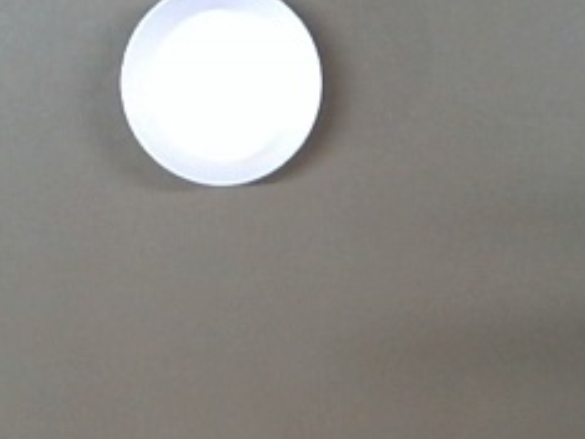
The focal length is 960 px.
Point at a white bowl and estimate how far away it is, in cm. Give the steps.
Pixel: (221, 85)
Edge pixels: (122, 83), (321, 83)
Size in pixels = 321 - 122 = 199 px
Physical size ≈ 12.1 cm
Distance from the camera = focal length · physical size / size in pixels = 960 · 12.1 / 199 = 58.4 cm
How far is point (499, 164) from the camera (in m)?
0.619
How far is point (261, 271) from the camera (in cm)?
63.4
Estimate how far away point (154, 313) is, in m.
0.640
